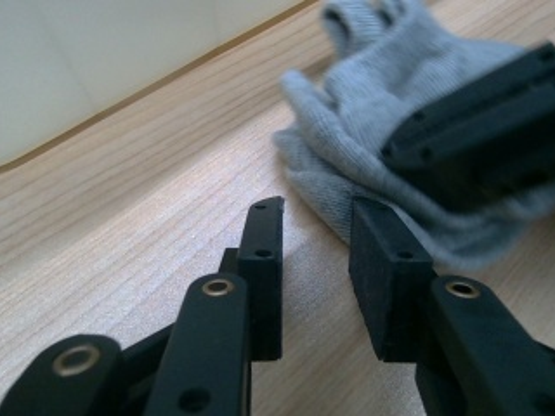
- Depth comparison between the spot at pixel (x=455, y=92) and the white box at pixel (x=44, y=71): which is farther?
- The white box at pixel (x=44, y=71).
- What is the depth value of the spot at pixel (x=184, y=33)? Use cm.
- Around 14.3 centimetres.
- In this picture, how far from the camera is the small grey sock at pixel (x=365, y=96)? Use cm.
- Around 9.5 centimetres.
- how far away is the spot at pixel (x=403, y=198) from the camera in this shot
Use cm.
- Around 8.6 centimetres.
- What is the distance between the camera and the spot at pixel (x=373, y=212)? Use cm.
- Around 8.6 centimetres.
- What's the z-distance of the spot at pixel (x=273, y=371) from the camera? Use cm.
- Around 9.7 centimetres.
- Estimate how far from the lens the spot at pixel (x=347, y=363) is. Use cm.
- Around 9.7 centimetres.
